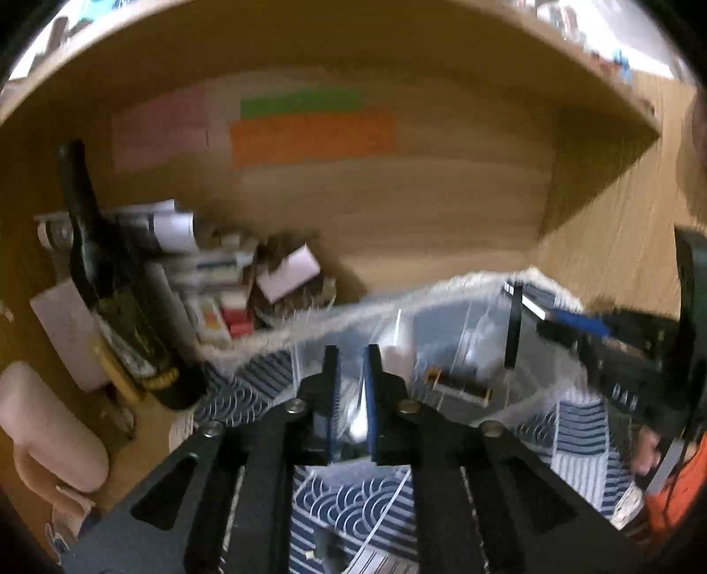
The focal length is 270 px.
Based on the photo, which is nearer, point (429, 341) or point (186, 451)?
point (186, 451)

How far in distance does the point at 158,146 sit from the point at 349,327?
0.35 meters

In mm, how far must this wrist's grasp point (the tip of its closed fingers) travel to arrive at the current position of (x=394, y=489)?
154

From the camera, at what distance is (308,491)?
181 millimetres

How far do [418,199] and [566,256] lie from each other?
30.1 centimetres

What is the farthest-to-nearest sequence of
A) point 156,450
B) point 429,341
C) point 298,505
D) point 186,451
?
point 429,341 → point 156,450 → point 298,505 → point 186,451

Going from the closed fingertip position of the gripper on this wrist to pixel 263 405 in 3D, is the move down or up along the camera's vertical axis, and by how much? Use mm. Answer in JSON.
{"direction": "down", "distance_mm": 89}

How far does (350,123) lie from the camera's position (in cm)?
29.2

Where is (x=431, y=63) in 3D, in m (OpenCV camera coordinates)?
(0.099, -0.282, 0.248)

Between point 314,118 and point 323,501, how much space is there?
397mm

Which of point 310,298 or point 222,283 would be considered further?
point 310,298

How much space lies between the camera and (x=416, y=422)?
7.4 cm

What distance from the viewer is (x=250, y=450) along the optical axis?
6.4 cm

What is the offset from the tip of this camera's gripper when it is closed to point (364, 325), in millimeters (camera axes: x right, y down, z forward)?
(15, 17, 220)

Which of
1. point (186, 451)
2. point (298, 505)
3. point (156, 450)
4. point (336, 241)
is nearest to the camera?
point (186, 451)

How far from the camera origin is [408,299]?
0.36 meters

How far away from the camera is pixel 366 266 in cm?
41.4

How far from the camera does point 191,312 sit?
256mm

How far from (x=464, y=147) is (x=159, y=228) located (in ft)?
1.28

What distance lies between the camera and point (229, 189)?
30.5 cm

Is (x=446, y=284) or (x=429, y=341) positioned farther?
(x=446, y=284)

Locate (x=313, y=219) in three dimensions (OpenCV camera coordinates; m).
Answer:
(-0.054, -0.089, 0.355)

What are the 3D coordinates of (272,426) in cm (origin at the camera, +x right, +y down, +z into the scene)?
(-2.4, 4.2, 7.1)

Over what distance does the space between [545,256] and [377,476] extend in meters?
0.48

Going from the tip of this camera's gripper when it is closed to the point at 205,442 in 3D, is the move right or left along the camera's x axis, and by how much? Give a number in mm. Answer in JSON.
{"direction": "left", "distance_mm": 42}

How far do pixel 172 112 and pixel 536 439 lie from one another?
55.8 centimetres

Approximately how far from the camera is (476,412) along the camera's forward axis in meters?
0.24
